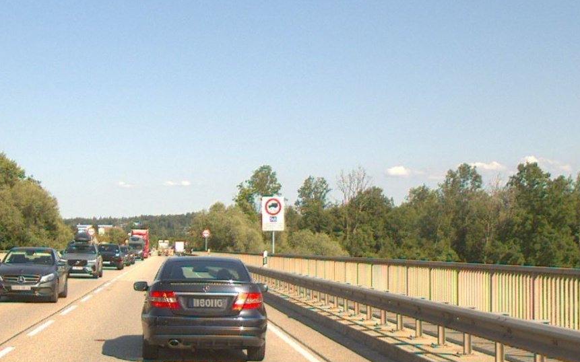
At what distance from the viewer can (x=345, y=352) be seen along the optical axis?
1594 cm

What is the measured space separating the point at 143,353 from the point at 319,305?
1033 cm

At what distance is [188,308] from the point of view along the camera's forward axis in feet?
44.3

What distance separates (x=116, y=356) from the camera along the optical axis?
14861 millimetres

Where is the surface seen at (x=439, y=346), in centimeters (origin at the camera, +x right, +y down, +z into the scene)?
(204, 217, 1507)

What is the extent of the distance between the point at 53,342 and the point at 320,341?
4.35 meters

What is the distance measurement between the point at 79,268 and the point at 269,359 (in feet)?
125

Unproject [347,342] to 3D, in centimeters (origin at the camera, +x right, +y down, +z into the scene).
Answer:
(93, 251, 1779)

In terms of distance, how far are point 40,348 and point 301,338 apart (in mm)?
4796

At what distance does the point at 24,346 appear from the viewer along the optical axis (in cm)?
1597

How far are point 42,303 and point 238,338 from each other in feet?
51.2

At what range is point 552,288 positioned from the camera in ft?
47.3

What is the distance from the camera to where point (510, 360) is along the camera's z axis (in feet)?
42.9

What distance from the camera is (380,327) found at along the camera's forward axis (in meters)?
18.3

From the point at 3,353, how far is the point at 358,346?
18.2 ft

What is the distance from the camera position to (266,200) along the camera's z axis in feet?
167

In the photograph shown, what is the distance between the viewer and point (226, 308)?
44.2 ft

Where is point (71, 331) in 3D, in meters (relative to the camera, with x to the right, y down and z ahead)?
(-3.88, 2.55, 19.02)
